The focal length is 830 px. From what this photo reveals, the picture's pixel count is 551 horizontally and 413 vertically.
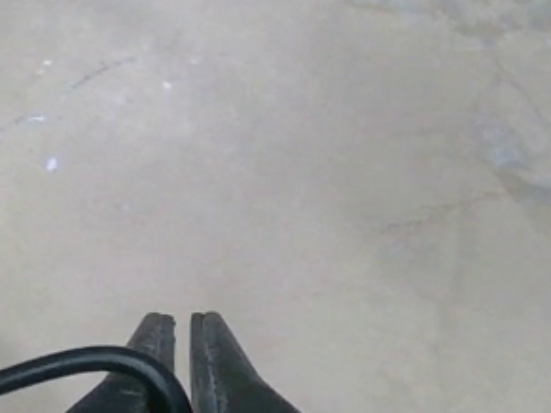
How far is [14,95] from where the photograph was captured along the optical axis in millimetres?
357

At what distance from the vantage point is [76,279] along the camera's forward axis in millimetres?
347

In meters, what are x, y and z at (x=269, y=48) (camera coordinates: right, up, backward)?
(-0.003, 0.065, -0.346)

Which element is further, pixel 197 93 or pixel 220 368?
pixel 197 93

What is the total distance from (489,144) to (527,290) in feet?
0.192

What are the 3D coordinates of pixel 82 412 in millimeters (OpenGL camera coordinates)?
(-23, -24, -93)

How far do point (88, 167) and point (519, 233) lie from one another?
17.9 centimetres

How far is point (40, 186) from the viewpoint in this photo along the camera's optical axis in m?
0.352

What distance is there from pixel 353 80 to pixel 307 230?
63 millimetres

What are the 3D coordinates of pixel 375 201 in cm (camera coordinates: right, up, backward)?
(3.9, 0.2, -33.7)

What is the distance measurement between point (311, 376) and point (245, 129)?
0.343 feet

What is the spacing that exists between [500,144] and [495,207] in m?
0.025

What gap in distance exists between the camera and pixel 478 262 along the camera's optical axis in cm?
33.1

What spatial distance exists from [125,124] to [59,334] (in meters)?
0.095

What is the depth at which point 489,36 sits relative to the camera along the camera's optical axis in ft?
1.108

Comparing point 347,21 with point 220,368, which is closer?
point 220,368

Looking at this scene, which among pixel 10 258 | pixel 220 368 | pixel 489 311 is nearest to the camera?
pixel 220 368

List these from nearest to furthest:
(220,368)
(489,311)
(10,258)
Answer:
1. (220,368)
2. (489,311)
3. (10,258)

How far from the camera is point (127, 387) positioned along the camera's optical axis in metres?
0.102

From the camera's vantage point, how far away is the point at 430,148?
1.104ft

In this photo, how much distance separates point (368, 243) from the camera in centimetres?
33.6

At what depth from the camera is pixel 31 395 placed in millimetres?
345
